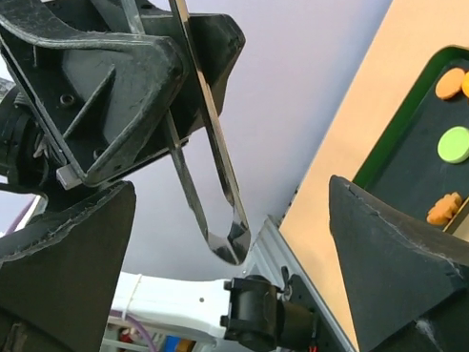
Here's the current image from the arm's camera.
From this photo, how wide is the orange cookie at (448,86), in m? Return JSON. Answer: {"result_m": 0.042}
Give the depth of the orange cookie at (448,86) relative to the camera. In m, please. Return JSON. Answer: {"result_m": 0.477}
